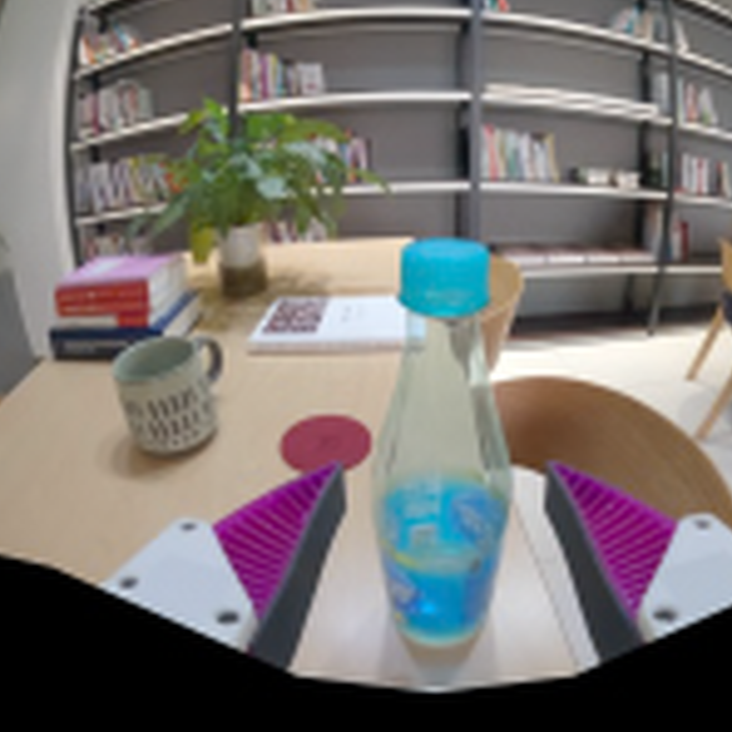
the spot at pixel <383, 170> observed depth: 201.3 cm.
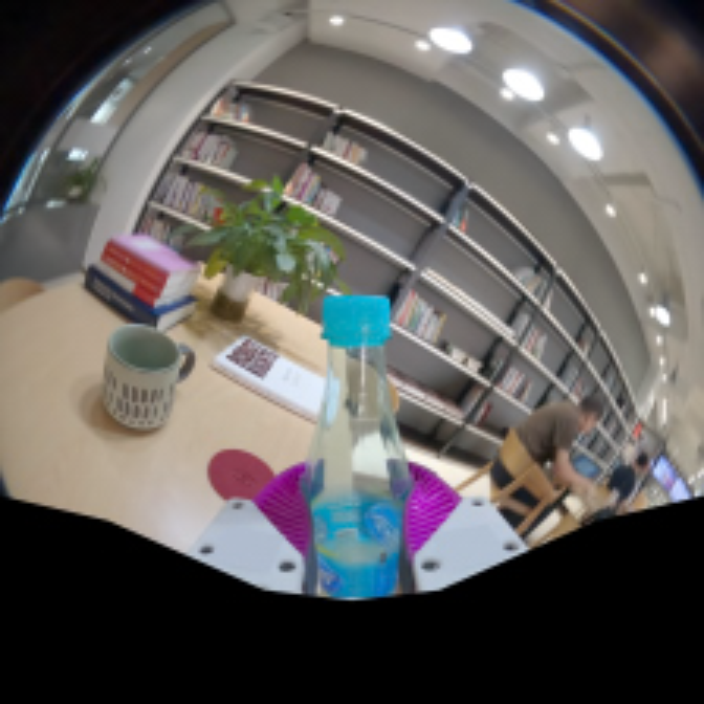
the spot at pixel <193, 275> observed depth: 48.4 cm.
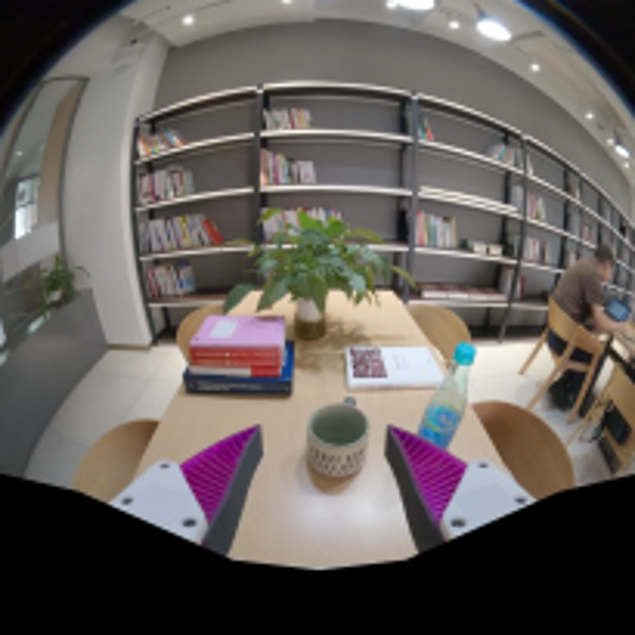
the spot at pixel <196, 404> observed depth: 53.6 cm.
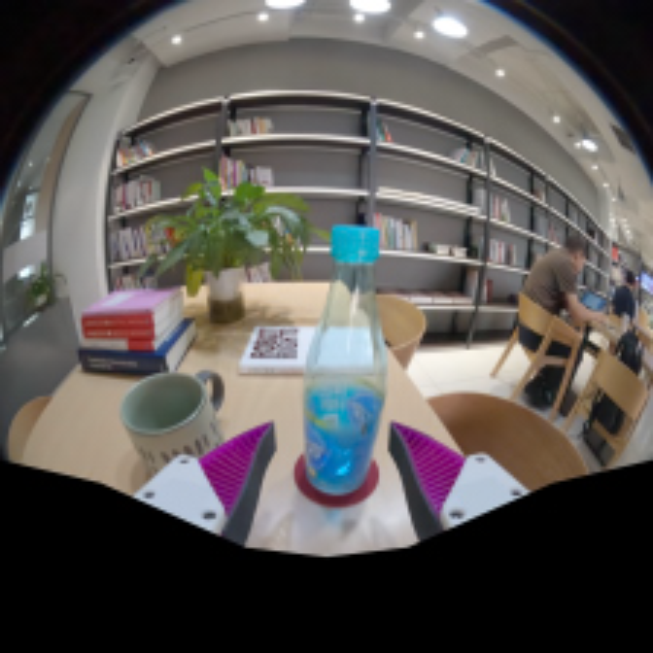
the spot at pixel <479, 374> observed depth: 175.0 cm.
